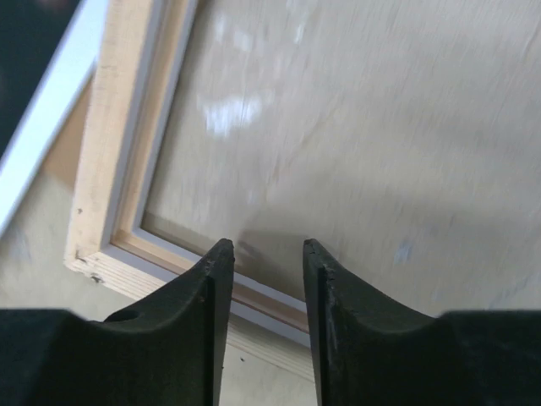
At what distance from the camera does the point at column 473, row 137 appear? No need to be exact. 127 millimeters
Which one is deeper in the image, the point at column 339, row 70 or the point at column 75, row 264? the point at column 75, row 264
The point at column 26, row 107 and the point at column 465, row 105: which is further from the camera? the point at column 26, row 107
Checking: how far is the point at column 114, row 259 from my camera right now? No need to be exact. 160 millimeters
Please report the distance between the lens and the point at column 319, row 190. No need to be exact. 145 millimeters
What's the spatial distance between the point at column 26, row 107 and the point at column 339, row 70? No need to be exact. 134 millimeters
